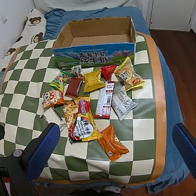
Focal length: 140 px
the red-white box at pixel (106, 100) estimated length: 13 cm.
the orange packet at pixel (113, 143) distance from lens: 40 cm.
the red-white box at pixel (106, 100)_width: 5 cm.
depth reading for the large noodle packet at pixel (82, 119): 44 cm.
